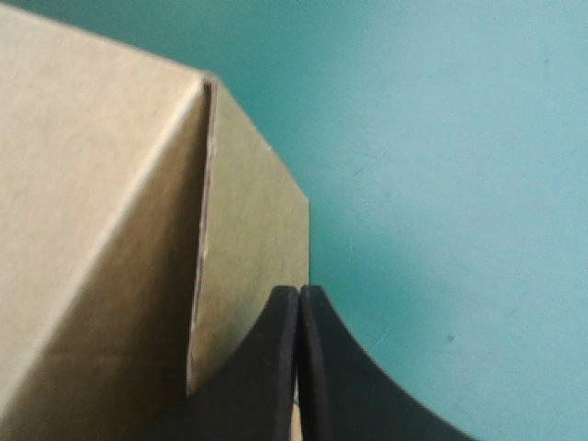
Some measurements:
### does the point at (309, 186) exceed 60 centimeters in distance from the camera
No

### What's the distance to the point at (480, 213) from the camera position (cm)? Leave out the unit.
26.1

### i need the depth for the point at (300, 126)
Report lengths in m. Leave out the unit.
0.286

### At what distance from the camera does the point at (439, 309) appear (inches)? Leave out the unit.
10.2

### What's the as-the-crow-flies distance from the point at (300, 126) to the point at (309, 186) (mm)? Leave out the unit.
39

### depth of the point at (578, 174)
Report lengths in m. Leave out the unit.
0.255

